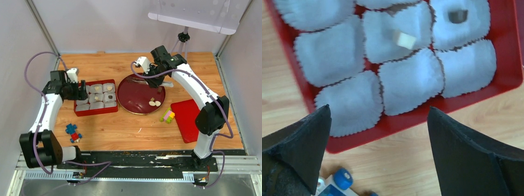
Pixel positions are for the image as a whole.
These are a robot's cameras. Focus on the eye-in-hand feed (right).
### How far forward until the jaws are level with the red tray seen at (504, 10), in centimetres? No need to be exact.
14 centimetres

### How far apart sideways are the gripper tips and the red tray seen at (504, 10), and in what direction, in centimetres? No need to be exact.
Right: 15 centimetres

